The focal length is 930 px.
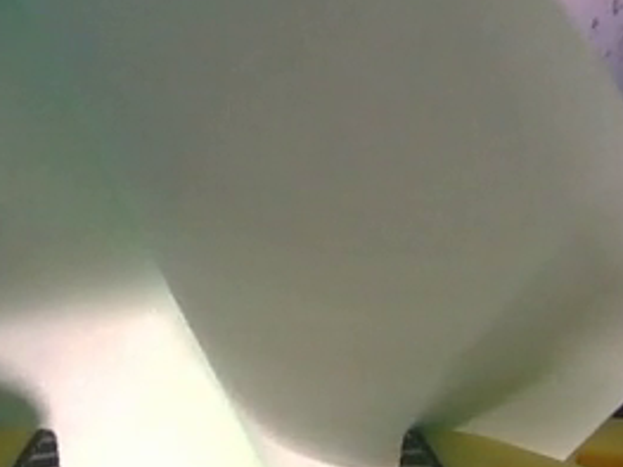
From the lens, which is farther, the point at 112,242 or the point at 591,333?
the point at 591,333

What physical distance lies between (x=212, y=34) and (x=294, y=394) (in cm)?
4.7

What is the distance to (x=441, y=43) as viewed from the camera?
80 millimetres

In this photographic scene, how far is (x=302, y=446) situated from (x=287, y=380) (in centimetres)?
1.4

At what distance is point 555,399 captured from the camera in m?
0.112

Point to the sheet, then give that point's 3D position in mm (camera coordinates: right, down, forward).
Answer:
(261, 36), at (-4, -16, 74)

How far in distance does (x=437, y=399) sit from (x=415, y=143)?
0.113 feet

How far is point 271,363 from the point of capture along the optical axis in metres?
0.101

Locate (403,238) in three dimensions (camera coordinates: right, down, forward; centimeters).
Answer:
(0.9, 0.0, 9.0)

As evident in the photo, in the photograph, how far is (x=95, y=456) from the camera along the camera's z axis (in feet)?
0.329

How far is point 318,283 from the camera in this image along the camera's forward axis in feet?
0.303

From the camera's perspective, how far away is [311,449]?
0.113 metres

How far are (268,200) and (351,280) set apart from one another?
0.013 metres

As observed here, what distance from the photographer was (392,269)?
0.092 meters

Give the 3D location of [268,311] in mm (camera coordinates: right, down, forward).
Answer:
(-5, 8, 95)

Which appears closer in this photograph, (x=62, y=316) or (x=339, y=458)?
(x=62, y=316)

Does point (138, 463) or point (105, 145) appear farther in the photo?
point (138, 463)

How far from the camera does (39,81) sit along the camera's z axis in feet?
0.235
